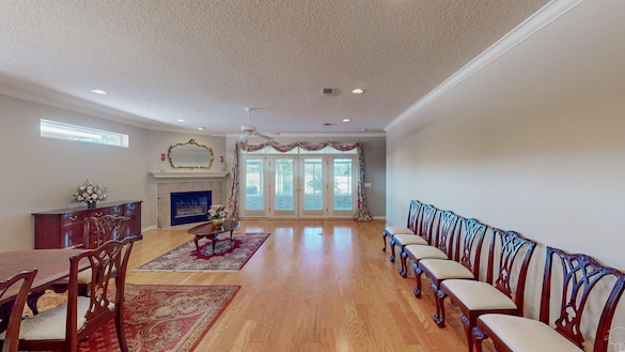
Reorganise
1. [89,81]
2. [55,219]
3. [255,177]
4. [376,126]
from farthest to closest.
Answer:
1. [255,177]
2. [376,126]
3. [55,219]
4. [89,81]

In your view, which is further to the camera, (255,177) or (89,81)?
(255,177)

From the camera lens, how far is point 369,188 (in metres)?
7.12

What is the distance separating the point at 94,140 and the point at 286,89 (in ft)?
13.8

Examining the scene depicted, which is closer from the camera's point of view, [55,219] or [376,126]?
[55,219]

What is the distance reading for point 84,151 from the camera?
4533 mm

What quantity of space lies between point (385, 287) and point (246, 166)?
5.45 meters

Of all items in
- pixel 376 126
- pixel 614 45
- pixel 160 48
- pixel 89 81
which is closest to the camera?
pixel 614 45

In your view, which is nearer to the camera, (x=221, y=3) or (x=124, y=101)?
(x=221, y=3)

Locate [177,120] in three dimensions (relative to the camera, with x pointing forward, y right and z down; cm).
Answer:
(531, -292, -122)

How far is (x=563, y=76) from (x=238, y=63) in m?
2.68

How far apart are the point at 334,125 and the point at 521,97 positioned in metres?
4.17

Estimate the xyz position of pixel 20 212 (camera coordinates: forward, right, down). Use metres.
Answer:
(3.57, -4.11, 0.51)

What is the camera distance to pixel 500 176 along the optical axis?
210 centimetres

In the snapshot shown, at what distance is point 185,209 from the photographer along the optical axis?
6616 millimetres

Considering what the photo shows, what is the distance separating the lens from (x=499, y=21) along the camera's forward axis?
1.71 metres

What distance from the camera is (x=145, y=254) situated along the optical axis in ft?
14.3

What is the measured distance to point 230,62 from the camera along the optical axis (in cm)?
246

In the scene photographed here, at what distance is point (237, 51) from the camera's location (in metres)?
2.24

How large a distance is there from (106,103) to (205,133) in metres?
2.90

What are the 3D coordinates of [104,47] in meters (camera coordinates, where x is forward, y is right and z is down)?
(2.20, -1.86, -1.15)

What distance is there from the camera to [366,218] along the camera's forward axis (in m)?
6.90

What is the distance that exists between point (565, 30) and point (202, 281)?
428 centimetres
